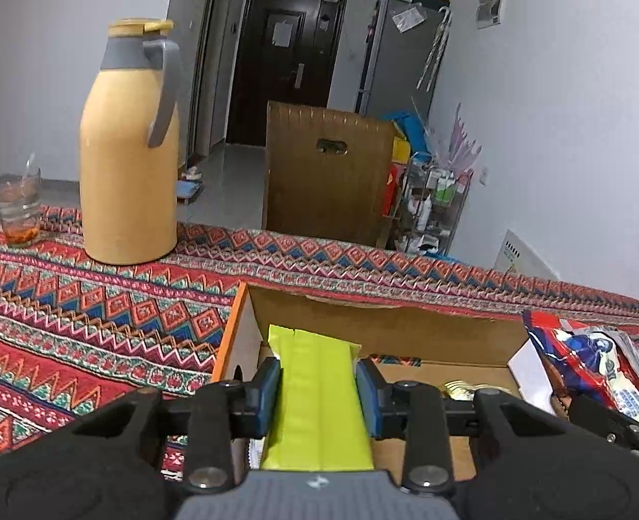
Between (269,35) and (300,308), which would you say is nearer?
(300,308)

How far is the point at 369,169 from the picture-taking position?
3.637ft

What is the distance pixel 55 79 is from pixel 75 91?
0.24 metres

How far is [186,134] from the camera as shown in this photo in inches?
125.66

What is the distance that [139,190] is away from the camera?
0.42m

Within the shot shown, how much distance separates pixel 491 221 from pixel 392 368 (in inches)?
59.88

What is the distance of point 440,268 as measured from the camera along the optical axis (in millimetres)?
591

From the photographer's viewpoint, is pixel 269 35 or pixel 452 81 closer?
pixel 452 81

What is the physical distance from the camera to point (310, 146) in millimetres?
1044

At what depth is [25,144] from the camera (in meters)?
2.30

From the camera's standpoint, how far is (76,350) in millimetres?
303

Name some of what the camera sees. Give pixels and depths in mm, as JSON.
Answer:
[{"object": "cardboard box", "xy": [376, 321], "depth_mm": 359}]

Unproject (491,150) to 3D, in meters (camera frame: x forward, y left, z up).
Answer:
(1.719, -0.866, 0.561)

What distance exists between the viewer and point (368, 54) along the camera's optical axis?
2639 millimetres

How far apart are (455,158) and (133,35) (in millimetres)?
2102

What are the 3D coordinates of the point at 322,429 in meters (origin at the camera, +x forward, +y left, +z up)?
(0.111, -0.001, -0.053)

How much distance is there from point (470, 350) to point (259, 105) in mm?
4554
